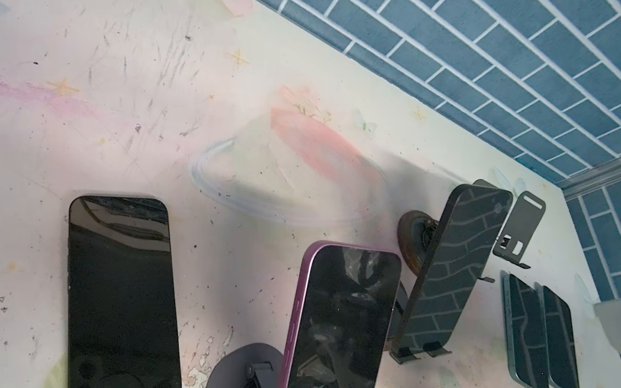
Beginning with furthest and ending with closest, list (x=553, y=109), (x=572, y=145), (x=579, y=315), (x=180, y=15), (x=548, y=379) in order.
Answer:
(x=572, y=145) > (x=553, y=109) > (x=579, y=315) > (x=548, y=379) > (x=180, y=15)

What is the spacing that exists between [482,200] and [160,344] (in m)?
0.267

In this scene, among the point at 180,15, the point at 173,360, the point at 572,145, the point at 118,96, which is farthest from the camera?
the point at 572,145

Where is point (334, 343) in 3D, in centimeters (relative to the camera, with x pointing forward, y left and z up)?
(17.9, -1.2, -7.9)

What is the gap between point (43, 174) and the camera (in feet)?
0.706

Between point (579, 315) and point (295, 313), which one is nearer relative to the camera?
point (295, 313)

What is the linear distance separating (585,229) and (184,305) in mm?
908

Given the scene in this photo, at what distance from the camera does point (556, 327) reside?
55.4 centimetres

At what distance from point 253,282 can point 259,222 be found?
0.058 meters

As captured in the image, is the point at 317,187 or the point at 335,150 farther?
the point at 335,150

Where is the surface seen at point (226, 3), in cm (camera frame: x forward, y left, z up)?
(42.7, 11.1, 22.4)

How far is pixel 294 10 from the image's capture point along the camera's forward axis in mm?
526

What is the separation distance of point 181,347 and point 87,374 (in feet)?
0.213

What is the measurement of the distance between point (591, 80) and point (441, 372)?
539mm

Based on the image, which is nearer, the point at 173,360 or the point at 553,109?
the point at 173,360

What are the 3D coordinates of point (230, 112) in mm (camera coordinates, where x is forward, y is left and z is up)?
(354, 90, 82)

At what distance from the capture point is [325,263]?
170mm

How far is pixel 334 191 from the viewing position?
39.8 cm

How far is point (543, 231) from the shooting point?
2.287 feet

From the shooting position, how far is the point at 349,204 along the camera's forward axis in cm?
40.4

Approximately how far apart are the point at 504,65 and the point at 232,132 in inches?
19.38

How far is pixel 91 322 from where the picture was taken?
0.190 metres

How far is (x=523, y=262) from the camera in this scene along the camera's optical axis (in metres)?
0.599
